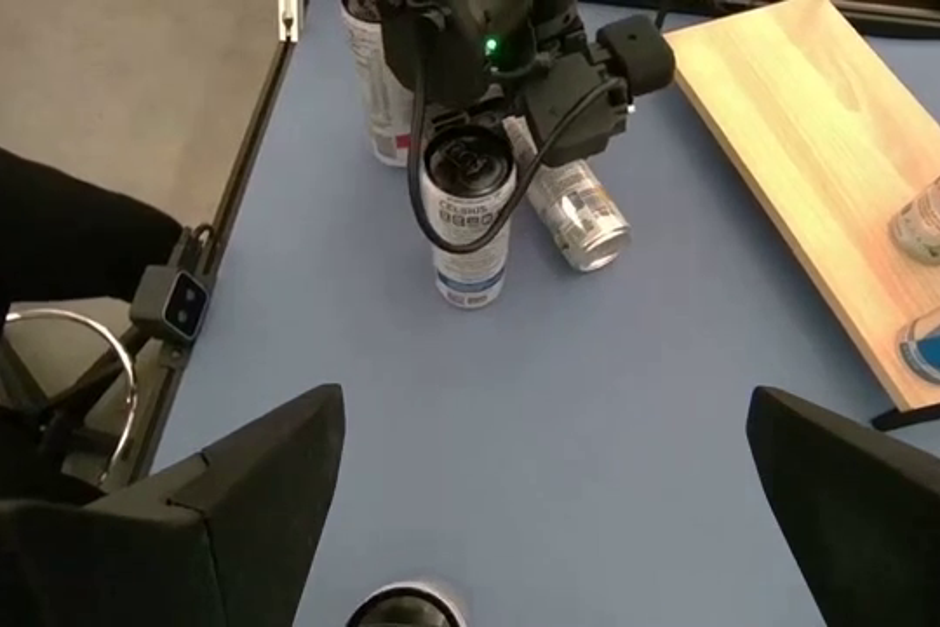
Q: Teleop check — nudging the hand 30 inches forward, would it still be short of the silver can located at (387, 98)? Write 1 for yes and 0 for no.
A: 0
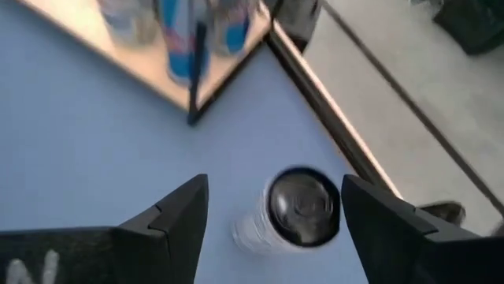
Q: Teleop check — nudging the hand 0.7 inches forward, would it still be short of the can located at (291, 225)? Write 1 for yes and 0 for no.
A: 1
